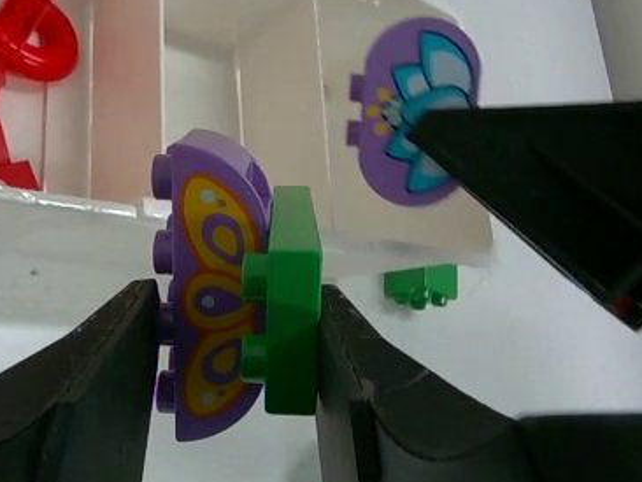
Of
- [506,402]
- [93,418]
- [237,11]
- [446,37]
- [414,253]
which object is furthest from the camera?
[506,402]

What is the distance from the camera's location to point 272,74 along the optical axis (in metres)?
0.35

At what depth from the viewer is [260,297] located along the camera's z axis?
0.13 metres

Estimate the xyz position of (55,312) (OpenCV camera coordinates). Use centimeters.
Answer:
(-11.0, 3.0, 27.8)

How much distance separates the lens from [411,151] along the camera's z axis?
0.23m

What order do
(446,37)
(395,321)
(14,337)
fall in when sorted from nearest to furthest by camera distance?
(446,37) < (14,337) < (395,321)

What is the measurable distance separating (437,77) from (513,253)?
33.5 cm

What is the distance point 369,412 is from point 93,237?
18.1cm

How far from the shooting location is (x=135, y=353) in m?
0.11

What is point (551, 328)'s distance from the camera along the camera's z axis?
0.55 metres

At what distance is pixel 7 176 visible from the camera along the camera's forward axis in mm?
258

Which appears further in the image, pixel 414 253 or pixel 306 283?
pixel 414 253

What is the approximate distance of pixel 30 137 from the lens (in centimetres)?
28.3

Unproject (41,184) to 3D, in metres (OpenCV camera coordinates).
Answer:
(-0.119, -0.024, 0.282)

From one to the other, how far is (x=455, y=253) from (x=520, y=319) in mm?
231

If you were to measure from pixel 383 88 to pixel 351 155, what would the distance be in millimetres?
182

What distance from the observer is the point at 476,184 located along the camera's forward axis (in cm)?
22.3

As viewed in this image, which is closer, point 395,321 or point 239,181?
point 239,181

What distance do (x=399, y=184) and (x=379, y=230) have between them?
151 mm

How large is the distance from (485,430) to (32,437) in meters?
0.05

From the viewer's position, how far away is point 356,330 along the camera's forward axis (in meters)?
0.12

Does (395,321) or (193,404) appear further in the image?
(395,321)

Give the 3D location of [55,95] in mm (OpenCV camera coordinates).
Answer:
(-118, -64, 294)
